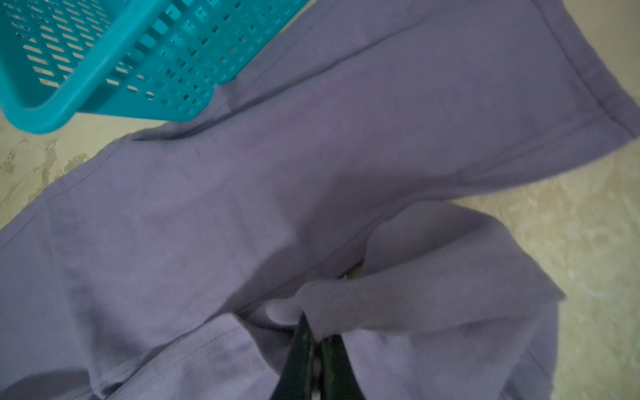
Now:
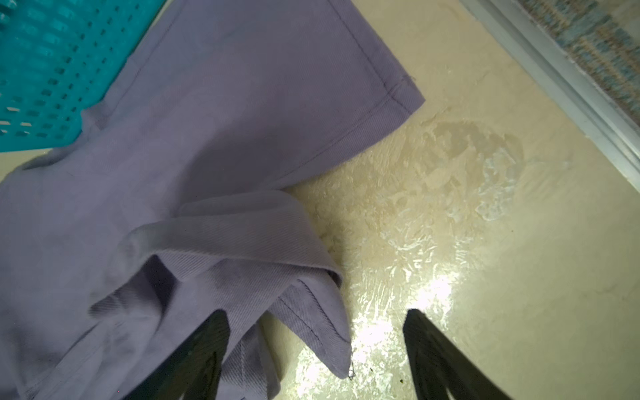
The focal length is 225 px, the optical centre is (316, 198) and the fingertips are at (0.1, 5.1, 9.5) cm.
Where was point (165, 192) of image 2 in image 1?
[297, 188]
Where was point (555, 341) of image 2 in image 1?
out of view
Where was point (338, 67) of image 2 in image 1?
[537, 77]
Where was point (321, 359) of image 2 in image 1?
out of view
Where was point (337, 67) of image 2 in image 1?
[535, 76]
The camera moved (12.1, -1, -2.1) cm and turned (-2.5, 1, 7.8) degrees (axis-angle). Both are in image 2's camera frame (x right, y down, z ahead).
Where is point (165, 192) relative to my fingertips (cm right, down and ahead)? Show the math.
In image 1: (297, 188)
Lens distortion: small
With the camera's turn undone = (297, 188) rotated by (2.5, -1, -7.8) degrees = (291, 181)
Disparity in x = 291 - 165 = 126 px
Pixels from centre = 291 - 316 = -25 px
Depth = (focal length × move right - pixels from centre × move ahead) / disparity = (225 × 12.1 - (-25) × (-2.1)) / 126 = (2722.5 - 52.5) / 126 = 2670 / 126 = 21.2 cm
Right of the camera = (x - centre x) × depth / focal length = (165 - 316) × 21.2 / 225 = -14.2 cm
Down from the camera = (y - centre y) × depth / focal length = (192 - 198) × 21.2 / 225 = -0.6 cm
Offset = (right, down, depth) - fingertips = (-14.2, -0.6, 21.2) - (0.1, 5.1, 9.5) = (-14.3, -5.7, 11.7) cm
Would the fingertips close on that exact spot? no
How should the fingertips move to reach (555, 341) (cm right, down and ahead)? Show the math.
In image 1: out of view, so can't triangulate
Estimated depth ≈ 15.5 cm
Right of the camera ≈ 16.6 cm
Down from the camera ≈ 9.2 cm
Offset = (right, down, depth) - fingertips = (16.6, 9.2, 15.5) - (0.1, 5.1, 9.5) = (16.5, 4.1, 6.0) cm
Would the fingertips close on that exact spot? no
